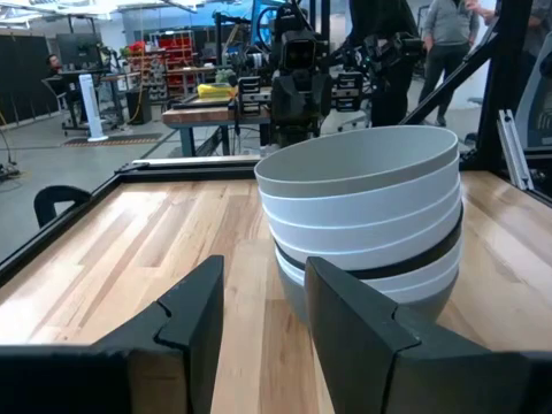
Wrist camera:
To line up with the white bowl at (374, 206), the gripper must shift right.
The arm's lateral step to align the jaws with the top bowl at (363, 160) is 11.2 cm right.
